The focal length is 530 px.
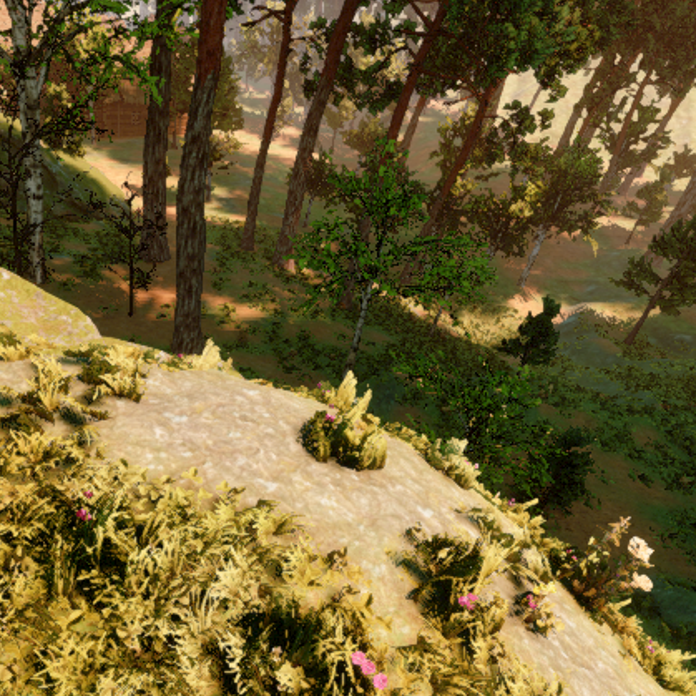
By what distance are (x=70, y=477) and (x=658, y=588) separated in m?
15.7

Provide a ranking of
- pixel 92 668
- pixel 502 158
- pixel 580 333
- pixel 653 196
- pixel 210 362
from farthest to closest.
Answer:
1. pixel 653 196
2. pixel 580 333
3. pixel 502 158
4. pixel 210 362
5. pixel 92 668

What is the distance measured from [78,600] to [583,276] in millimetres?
47527

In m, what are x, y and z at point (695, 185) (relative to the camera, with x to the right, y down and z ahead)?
(25.08, -11.42, 43.79)

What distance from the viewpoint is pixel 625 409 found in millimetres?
22541

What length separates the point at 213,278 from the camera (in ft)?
86.2

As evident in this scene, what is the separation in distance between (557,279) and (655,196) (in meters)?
13.3

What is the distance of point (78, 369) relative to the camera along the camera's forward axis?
4.14 m

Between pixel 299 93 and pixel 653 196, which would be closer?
pixel 653 196

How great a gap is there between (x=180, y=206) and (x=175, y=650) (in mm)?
16980

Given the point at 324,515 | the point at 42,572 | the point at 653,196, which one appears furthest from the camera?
the point at 653,196

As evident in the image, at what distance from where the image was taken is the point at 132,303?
21.6m

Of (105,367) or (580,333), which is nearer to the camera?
(105,367)

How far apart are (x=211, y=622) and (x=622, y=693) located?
298 centimetres

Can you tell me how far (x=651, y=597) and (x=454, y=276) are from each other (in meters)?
10.8

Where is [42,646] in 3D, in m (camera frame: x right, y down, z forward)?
(-1.39, 1.35, 2.12)

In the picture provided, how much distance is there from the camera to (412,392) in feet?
66.8

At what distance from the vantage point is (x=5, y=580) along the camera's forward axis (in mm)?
2264

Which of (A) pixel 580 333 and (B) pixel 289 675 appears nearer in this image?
(B) pixel 289 675

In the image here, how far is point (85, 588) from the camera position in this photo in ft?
7.69

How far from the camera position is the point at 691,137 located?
262 ft

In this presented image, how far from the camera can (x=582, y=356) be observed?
31.5 metres

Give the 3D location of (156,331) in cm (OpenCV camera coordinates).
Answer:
(-774, -59, 2099)
